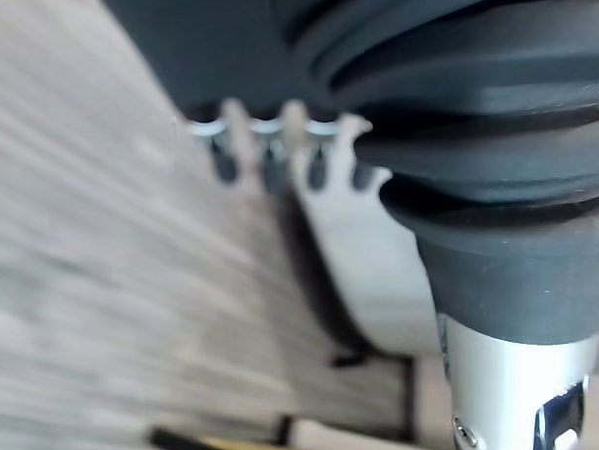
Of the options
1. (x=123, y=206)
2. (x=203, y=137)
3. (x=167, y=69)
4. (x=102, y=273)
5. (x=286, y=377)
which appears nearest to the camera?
(x=167, y=69)

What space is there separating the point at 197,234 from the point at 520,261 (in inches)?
22.99

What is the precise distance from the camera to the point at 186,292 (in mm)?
555

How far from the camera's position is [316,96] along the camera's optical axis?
0.104m

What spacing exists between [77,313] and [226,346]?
253 millimetres

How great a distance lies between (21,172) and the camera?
0.429m

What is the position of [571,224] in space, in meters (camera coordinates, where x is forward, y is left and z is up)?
(0.066, -0.060, 0.000)

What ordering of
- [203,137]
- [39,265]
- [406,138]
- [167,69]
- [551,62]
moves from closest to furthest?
[551,62] < [406,138] < [167,69] < [203,137] < [39,265]

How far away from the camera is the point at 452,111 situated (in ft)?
0.225

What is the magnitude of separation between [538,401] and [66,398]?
51.5cm

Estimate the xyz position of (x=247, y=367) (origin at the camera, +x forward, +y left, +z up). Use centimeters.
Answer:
(60.7, 10.3, -28.7)

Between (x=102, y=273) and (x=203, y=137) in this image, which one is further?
(x=102, y=273)

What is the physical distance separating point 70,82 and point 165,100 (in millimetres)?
156

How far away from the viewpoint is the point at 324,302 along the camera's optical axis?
0.831m

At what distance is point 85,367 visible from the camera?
422 millimetres

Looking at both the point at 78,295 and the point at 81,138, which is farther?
the point at 81,138

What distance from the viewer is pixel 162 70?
9.9 centimetres

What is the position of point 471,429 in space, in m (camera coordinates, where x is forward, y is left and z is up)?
(0.112, -0.066, -0.078)

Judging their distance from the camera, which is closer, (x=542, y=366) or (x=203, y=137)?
(x=542, y=366)

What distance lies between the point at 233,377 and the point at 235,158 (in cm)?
54.7

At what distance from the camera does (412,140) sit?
74 mm

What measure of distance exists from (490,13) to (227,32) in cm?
6.0

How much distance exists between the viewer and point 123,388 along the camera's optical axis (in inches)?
17.61
